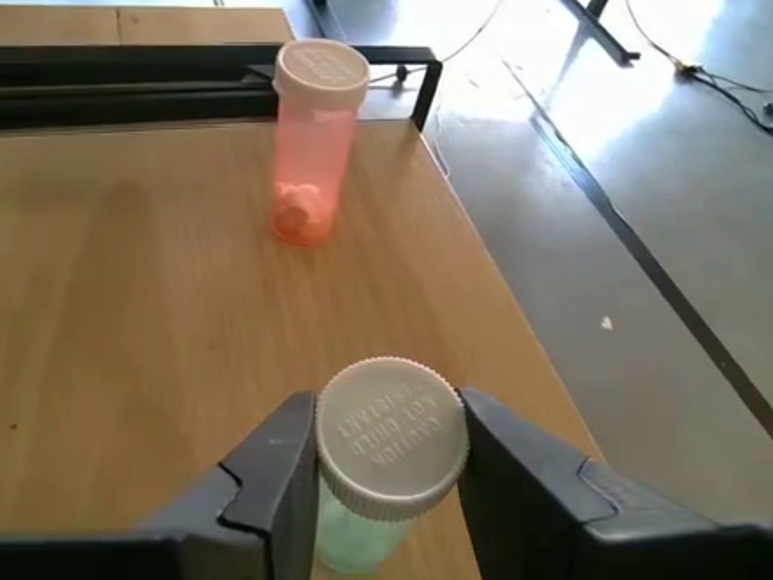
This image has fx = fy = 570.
Operator: Please estimate how far the orange-red bottle at 312,141 lies from the shelf at 118,316. Use a full sentence.
Robot: The orange-red bottle at 312,141 and the shelf at 118,316 are 7.9 centimeters apart.
Operator: In the real world, how long is the orange-red bottle at 312,141? Use a full sentence.
Robot: At full length, the orange-red bottle at 312,141 measures close to 6.6 centimeters.
Operator: What does the orange-red bottle at 312,141 measure across? Use a full sentence.
Robot: The orange-red bottle at 312,141 is approximately 2.4 centimeters in width.
Operator: Say the depth of the orange-red bottle at 312,141. Use a full sentence.
Robot: In this image, the depth of the orange-red bottle at 312,141 is roughly 16.9 centimeters.
